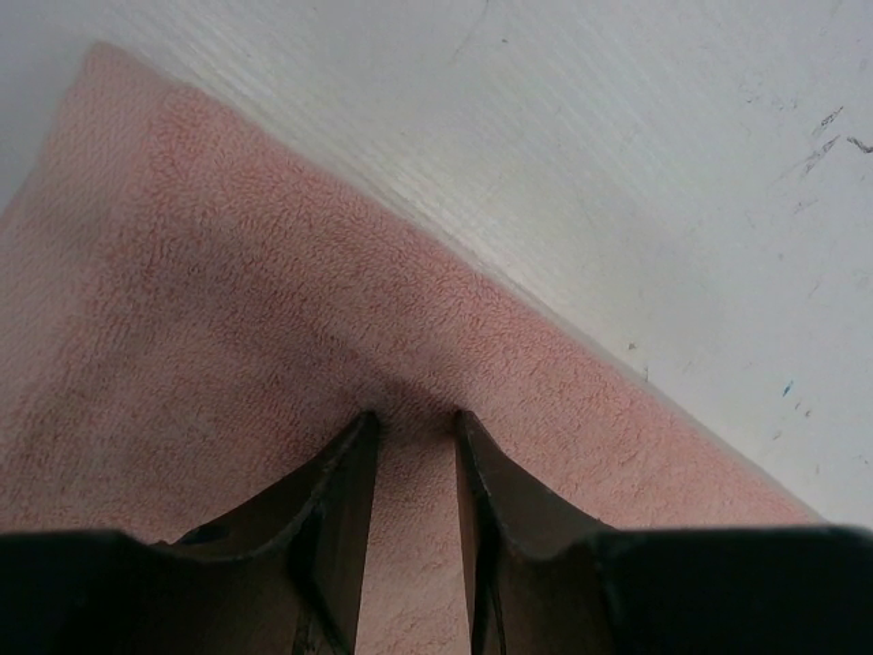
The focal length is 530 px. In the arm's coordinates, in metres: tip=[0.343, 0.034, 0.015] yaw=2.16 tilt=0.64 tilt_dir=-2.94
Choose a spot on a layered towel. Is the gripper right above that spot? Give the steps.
Layered towel: pixel (210, 300)
Going straight down, the gripper lands at: (410, 411)
Error right in the image ≈ -0.050 m
Error up in the image ≈ 0.035 m
Image right, in the arm's axes = (cos(yaw), sin(yaw)) = (cos(2.16), sin(2.16)) = (-0.556, 0.831)
Image up, in the arm's axes = (-sin(yaw), cos(yaw)) = (-0.831, -0.556)
Move = error right * image right + error up * image up = -0.050 * (-0.556, 0.831) + 0.035 * (-0.831, -0.556) = (-0.001, -0.061) m
Target = tip + move = (0.343, 0.034) + (-0.001, -0.061) = (0.342, -0.027) m
Distance to move = sqrt((-0.001)^2 + (-0.061)^2) = 0.061 m
Lined up (within 0.02 m)? 0.061 >= 0.02, so no
